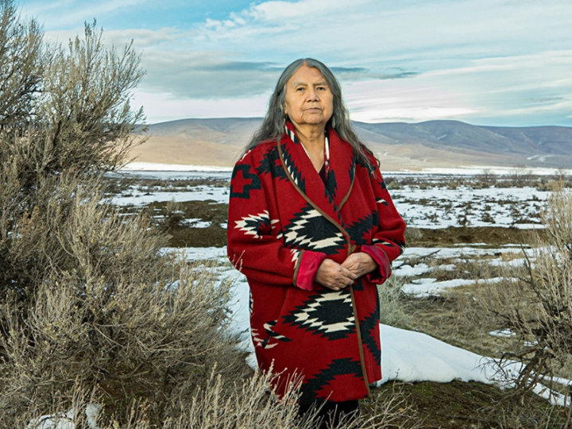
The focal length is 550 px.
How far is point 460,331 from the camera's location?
22.1 ft

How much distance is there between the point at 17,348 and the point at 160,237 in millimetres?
2907

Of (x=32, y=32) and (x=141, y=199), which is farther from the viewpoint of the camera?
(x=141, y=199)

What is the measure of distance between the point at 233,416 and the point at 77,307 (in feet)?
3.66

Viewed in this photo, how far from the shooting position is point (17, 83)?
565 cm

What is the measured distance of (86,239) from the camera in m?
3.14

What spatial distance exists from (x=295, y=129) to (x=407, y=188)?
35.2 metres

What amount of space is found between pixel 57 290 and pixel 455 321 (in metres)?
5.51

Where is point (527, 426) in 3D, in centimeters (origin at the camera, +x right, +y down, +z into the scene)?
(174, 152, 390)

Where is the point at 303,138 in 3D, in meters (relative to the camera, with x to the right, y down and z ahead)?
(0.08, -0.32, 2.32)

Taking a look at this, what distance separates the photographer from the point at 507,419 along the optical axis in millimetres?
3953

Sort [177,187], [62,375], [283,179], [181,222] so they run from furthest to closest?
1. [177,187]
2. [181,222]
3. [62,375]
4. [283,179]

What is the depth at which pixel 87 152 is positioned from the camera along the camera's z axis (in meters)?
5.75

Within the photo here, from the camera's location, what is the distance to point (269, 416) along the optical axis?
2056 mm

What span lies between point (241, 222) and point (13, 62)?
4805mm

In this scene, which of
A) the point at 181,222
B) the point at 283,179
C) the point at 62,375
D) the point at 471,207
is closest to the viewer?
the point at 283,179

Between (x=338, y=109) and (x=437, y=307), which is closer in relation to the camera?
(x=338, y=109)

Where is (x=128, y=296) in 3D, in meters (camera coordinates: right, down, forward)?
(-0.80, 0.42, 2.78)

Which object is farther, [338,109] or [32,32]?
[32,32]

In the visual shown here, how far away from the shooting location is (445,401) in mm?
4100

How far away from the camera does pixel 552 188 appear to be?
4145 millimetres

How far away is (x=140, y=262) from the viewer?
12.1ft

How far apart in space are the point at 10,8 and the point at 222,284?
4585mm
